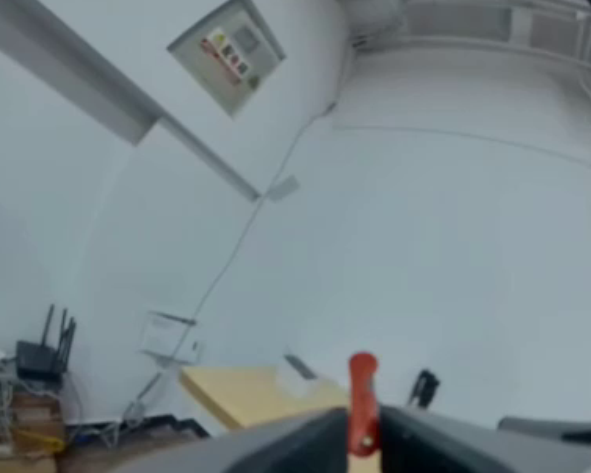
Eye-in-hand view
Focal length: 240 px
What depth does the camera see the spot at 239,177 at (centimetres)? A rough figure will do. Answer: Around 129 centimetres
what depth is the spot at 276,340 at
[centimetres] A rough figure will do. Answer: Around 106 centimetres
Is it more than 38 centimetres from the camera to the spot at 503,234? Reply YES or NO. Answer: YES
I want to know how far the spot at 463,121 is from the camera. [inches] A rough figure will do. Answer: Around 42 inches
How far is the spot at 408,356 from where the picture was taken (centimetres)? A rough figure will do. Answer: Around 73 centimetres
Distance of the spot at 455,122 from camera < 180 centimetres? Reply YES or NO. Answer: YES
